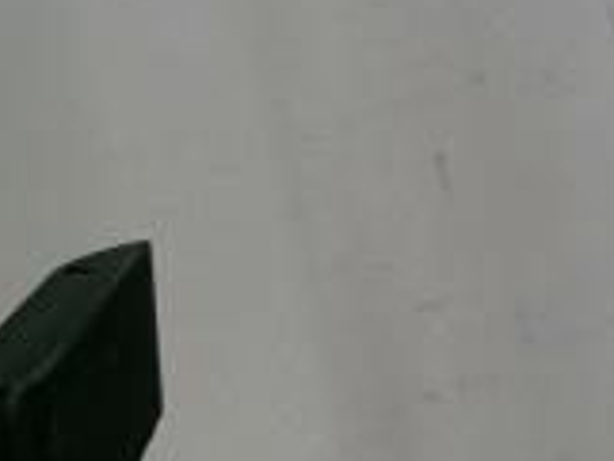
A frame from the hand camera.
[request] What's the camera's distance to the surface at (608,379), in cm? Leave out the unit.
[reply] 25.4
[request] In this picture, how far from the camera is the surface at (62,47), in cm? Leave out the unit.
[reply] 24.6
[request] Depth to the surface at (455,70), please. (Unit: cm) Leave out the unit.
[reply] 25.3
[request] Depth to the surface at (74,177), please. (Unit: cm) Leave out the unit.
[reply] 24.5
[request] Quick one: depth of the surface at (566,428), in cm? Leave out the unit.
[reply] 25.3
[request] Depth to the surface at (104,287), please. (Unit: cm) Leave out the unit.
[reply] 8.9
